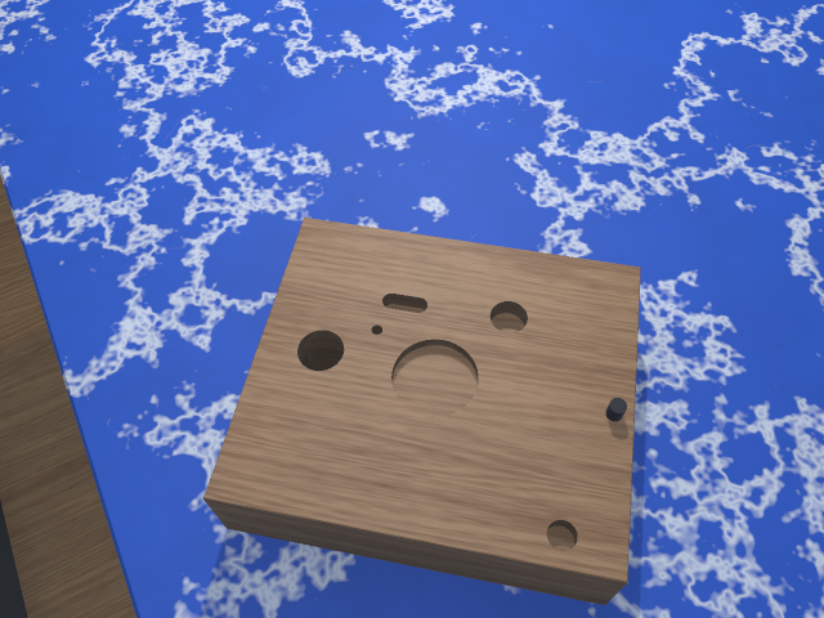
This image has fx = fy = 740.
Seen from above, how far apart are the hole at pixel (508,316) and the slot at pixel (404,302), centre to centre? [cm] 5 cm
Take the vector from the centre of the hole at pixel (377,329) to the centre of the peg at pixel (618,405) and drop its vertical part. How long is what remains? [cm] 12 cm
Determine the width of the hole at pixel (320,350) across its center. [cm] 2 cm
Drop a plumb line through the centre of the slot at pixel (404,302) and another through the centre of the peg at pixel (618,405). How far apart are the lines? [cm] 11 cm
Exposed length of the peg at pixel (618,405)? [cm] 1 cm
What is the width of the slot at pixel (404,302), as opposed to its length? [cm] 1 cm
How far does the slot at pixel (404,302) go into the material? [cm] 1 cm
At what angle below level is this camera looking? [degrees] 57 degrees
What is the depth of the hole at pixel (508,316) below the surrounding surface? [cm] 1 cm
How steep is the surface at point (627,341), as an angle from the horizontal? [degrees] 0 degrees
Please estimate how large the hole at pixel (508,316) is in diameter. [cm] 2 cm
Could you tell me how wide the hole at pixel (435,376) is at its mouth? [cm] 4 cm
